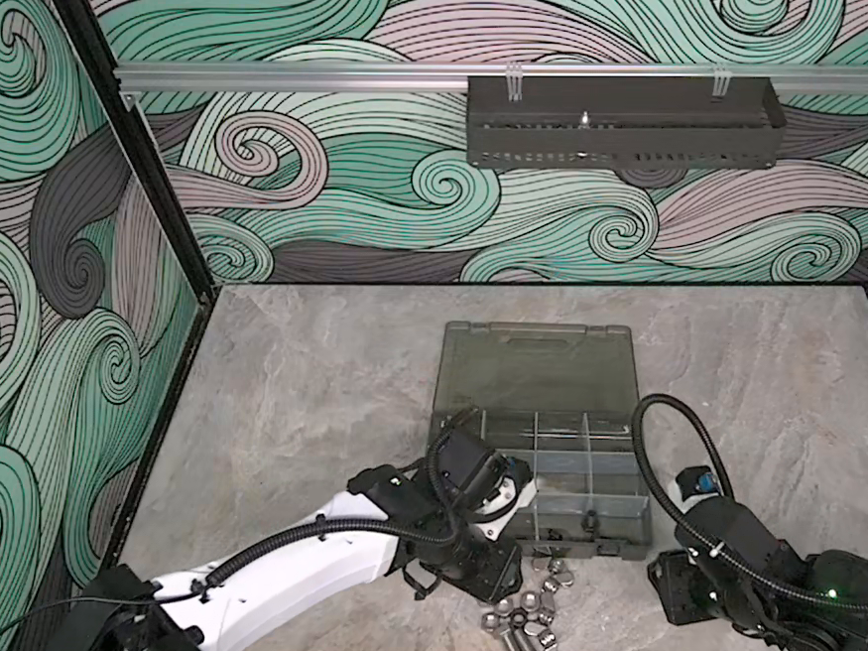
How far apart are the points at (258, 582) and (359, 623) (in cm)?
43.1
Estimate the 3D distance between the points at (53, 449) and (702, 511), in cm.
77.2
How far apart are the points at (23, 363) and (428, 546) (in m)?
0.563
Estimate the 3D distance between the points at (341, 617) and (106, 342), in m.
0.501
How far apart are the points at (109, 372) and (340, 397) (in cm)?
31.5
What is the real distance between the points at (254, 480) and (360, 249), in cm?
43.6
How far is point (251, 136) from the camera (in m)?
1.059
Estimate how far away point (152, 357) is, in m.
1.112
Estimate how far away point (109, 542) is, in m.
0.992
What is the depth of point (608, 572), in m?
0.915
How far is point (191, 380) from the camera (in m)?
1.113
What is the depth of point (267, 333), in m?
1.175
